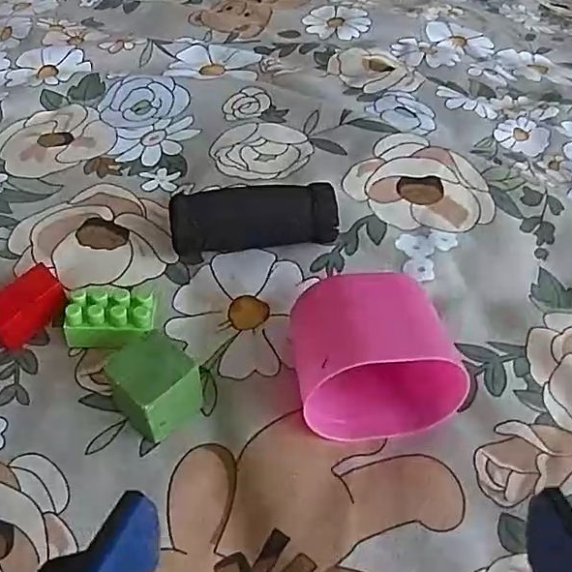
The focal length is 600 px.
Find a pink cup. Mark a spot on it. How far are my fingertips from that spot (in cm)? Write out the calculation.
Where the fingertips would meet: at (344, 515), depth ≈ 12.9 cm
Pink cup: at (376, 360), depth ≈ 21.9 cm
Ahead = object depth - fingertip depth = 21.9 - 12.9 = 9.0 cm
Right of the fingertips ≈ 1.2 cm
Down from the fingertips ≈ -3.3 cm
Straight-line distance = √(ahead² + right² + down²) = √(9.0² + 1.2² + (-3.3)²) = 9.7 cm
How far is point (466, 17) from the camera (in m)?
0.569
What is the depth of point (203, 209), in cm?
28.7
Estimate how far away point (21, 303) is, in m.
0.258
